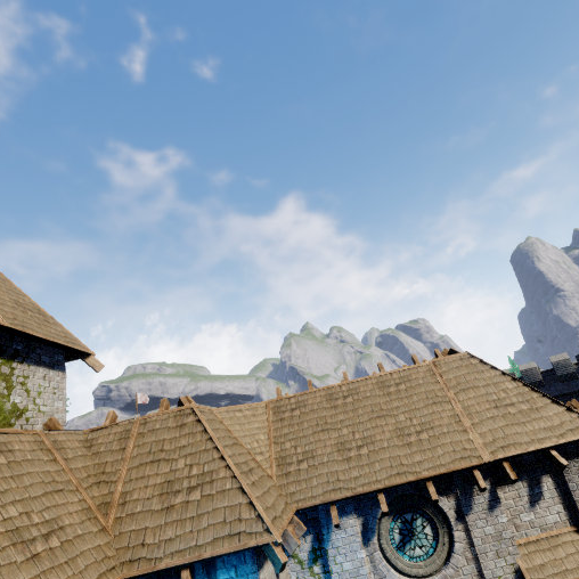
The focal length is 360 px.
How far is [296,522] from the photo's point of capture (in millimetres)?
9231

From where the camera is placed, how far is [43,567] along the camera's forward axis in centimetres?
586

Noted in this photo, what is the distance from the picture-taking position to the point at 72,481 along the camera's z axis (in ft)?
26.4

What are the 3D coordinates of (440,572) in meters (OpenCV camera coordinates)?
(3.95, 7.42, 8.76)

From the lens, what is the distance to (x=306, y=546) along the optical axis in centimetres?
950

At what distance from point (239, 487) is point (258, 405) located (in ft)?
15.2

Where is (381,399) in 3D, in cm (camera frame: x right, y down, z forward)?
(306, 368, 1156)

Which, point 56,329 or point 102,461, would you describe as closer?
point 102,461

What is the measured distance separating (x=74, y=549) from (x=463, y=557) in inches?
354

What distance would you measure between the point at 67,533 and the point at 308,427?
6.57 metres

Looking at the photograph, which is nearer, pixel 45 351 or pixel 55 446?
pixel 55 446

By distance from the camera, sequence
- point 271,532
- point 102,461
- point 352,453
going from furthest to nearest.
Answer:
point 352,453
point 102,461
point 271,532

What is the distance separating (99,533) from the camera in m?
7.40

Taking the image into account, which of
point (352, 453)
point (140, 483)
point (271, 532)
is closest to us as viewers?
point (271, 532)

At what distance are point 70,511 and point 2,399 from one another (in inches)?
164

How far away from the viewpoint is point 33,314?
11873mm

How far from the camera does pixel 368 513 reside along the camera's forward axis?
31.1ft

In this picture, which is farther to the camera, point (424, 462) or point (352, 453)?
point (352, 453)

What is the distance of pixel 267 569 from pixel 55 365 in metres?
8.89

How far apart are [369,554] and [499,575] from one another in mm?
3291

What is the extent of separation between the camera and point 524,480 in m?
9.32

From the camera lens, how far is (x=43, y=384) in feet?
36.9

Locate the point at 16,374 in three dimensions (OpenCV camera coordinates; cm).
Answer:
(-737, 240, 1041)
